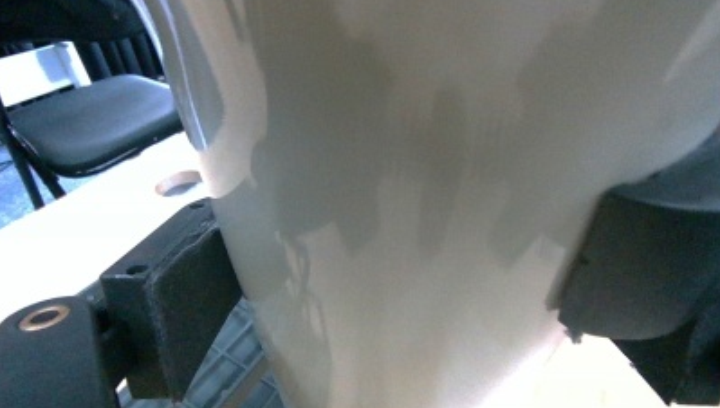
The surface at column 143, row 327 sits 6.6 centimetres from the camera.
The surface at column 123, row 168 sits 43.5 centimetres from the camera.
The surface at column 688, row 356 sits 6.1 centimetres from the camera.
